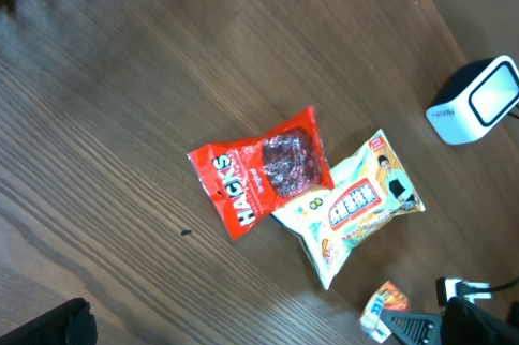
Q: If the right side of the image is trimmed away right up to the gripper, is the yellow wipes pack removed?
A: Yes.
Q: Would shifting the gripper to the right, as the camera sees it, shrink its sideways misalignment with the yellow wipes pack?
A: Yes.
